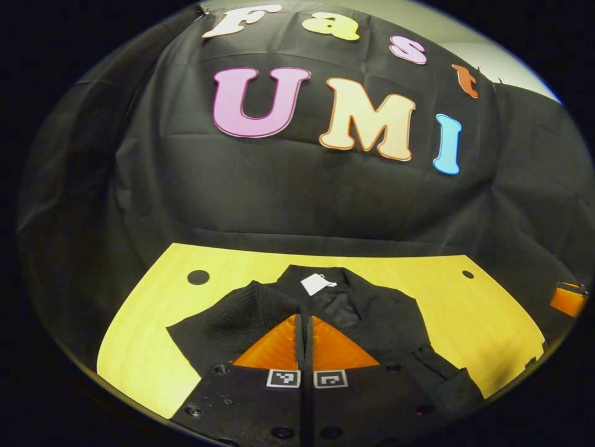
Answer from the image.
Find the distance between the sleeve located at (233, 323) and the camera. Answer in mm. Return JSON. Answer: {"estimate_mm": 239}
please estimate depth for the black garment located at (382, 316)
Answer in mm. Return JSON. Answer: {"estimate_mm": 305}
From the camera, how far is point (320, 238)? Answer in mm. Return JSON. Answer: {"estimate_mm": 715}
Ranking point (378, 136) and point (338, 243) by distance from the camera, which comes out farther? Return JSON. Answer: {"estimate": "point (338, 243)"}
